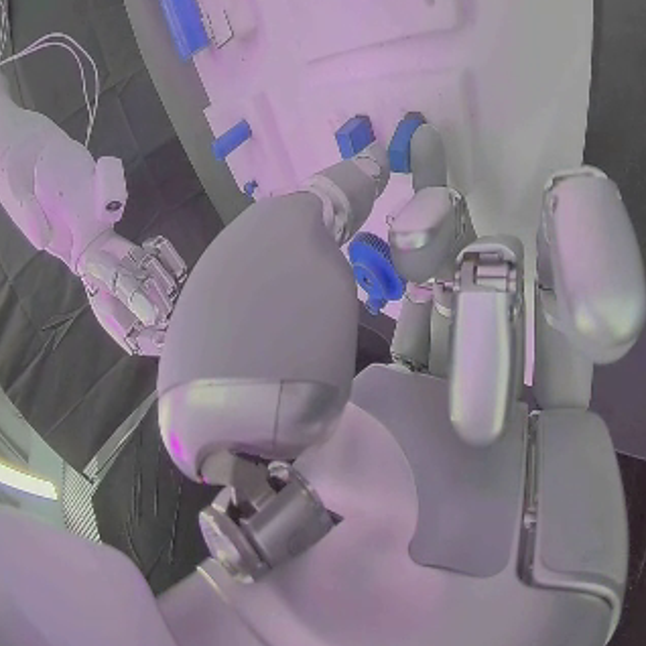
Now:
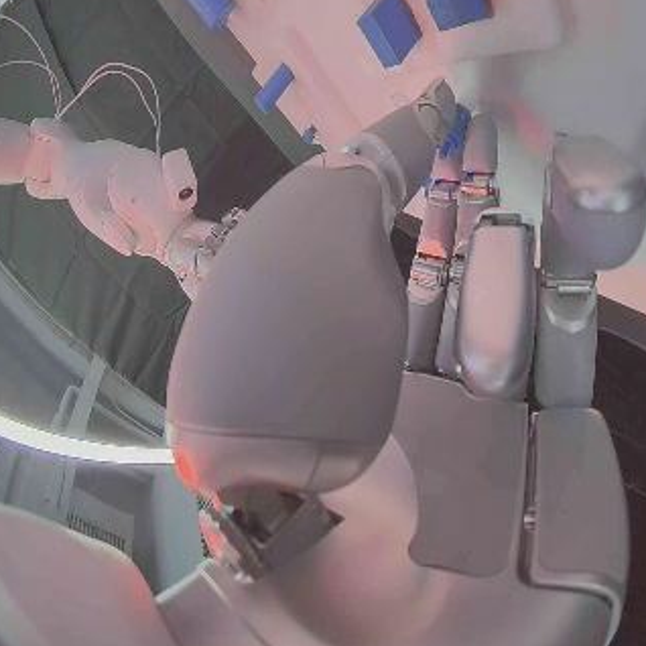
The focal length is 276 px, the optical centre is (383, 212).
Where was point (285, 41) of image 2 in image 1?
[254, 106]
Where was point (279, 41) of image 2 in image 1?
[246, 101]
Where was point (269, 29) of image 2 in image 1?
[238, 85]
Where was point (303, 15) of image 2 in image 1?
[278, 94]
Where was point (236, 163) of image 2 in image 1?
[151, 183]
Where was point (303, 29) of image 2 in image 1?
[274, 104]
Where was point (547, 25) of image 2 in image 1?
[464, 181]
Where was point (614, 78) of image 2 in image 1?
[502, 219]
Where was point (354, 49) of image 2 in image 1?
[316, 141]
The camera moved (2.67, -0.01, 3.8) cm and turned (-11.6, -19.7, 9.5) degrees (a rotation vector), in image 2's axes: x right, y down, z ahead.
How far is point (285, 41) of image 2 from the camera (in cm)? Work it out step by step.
Match in image 1: (254, 106)
Lens distortion: too large to triangulate
Depth by eye ≈ 19.2 cm
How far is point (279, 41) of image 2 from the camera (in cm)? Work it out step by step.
Match in image 1: (246, 101)
Lens distortion: too large to triangulate
Depth by eye ≈ 19.8 cm
